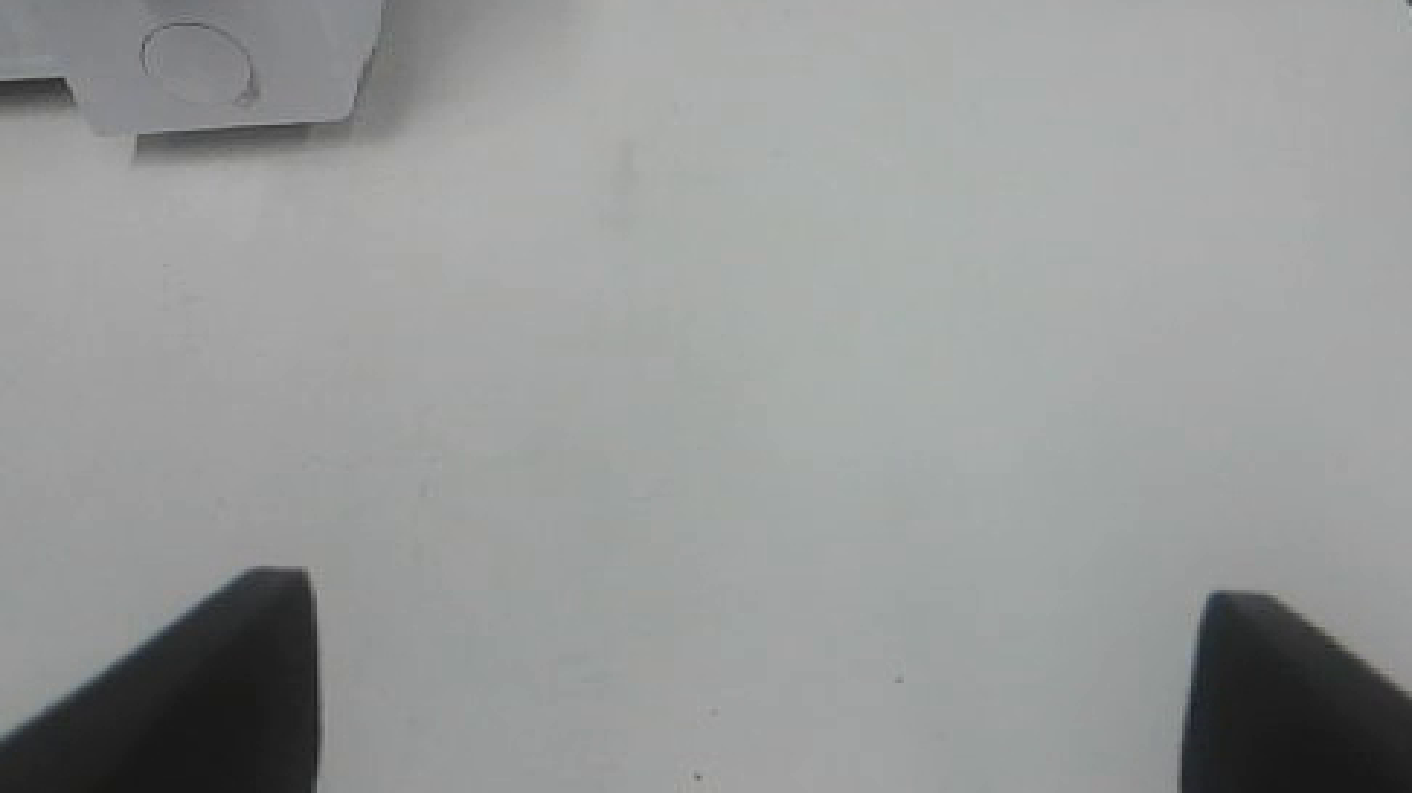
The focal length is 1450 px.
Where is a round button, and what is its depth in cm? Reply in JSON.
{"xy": [196, 59], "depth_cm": 49.5}
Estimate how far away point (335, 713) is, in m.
0.382
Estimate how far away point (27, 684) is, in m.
0.393
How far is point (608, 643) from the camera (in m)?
0.391
